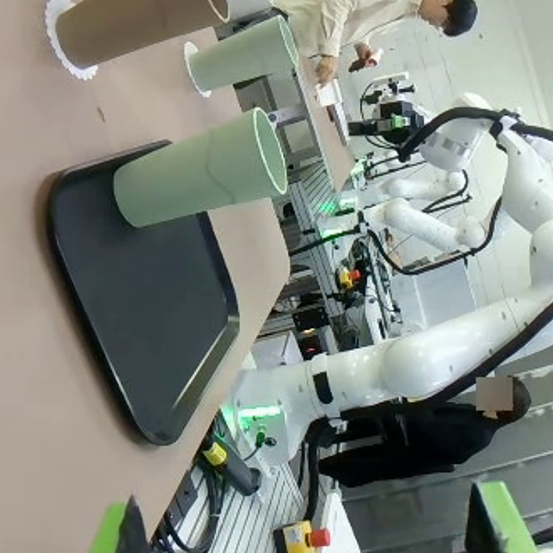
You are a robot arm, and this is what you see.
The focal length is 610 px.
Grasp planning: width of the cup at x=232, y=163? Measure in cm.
7.0 cm

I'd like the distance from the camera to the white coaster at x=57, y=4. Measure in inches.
20.9 in

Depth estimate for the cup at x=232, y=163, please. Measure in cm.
53.5 cm

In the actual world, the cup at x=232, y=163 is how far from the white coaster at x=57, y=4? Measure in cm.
25.7 cm

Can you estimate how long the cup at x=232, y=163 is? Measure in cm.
17.1 cm

